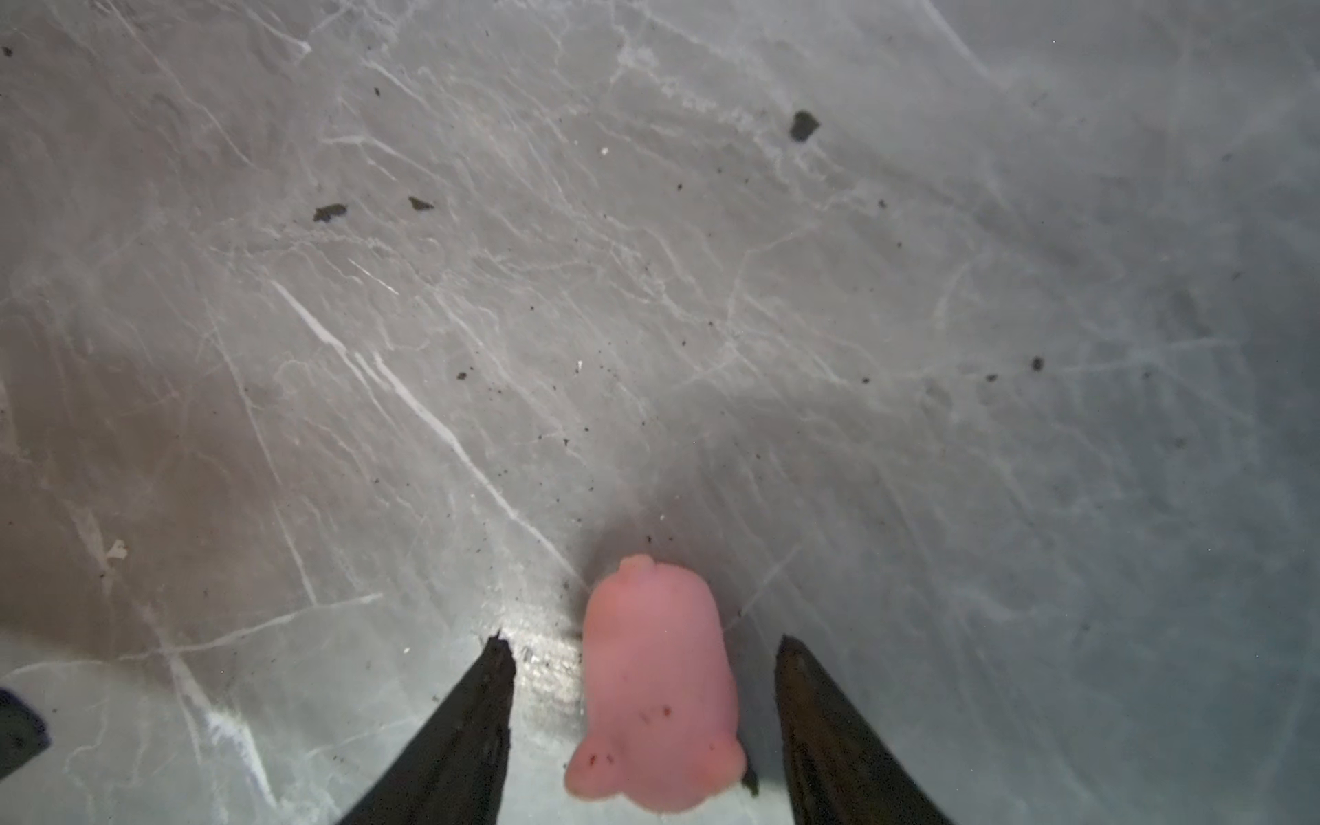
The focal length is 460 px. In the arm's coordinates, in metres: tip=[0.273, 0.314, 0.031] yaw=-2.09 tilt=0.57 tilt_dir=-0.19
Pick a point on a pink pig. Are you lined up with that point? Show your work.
Pink pig: pixel (657, 751)
Going straight down, the gripper lands at: (639, 663)
Offset right in the picture ~ 0.005 m
Offset up in the picture ~ -0.012 m
Picture right, in the arm's axes = (cos(yaw), sin(yaw)) = (cos(-2.09), sin(-2.09)) = (-0.496, -0.868)
Picture up, in the arm's axes = (-sin(yaw), cos(yaw)) = (0.868, -0.496)
Move = offset right * picture right + offset up * picture up = 0.005 * (-0.496, -0.868) + (-0.012) * (0.868, -0.496) = (-0.013, 0.002) m
New position = tip + move = (0.273, 0.314) + (-0.013, 0.002) = (0.260, 0.316) m
Distance to move = sqrt((-0.013)**2 + 0.002**2) = 0.013 m
Lined up (within 0.02 m)? 0.013 < 0.02, so yes
